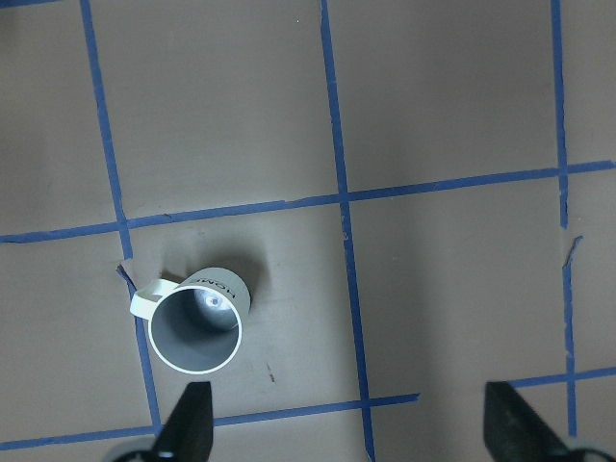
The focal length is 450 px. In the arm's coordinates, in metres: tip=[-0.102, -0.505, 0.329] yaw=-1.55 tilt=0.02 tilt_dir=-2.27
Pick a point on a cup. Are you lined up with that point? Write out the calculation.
Cup: at (197, 315)
Where the gripper would land: (317, 248)
Error right in the picture ~ -0.134 m
Error up in the picture ~ -0.073 m
Picture right, in the arm's axes = (cos(yaw), sin(yaw)) = (cos(-1.55), sin(-1.55)) = (0.021, -1.000)
Picture up, in the arm's axes = (-sin(yaw), cos(yaw)) = (1.000, 0.021)
Move = error right * picture right + error up * picture up = -0.134 * (0.021, -1.000) + (-0.073) * (1.000, 0.021) = (-0.076, 0.132) m
Goal = tip + move = (-0.102, -0.505) + (-0.076, 0.132) = (-0.178, -0.373) m
Distance to move = sqrt((-0.076)**2 + 0.132**2) = 0.152 m
Lined up (within 0.02 m)? 0.152 >= 0.02, so no
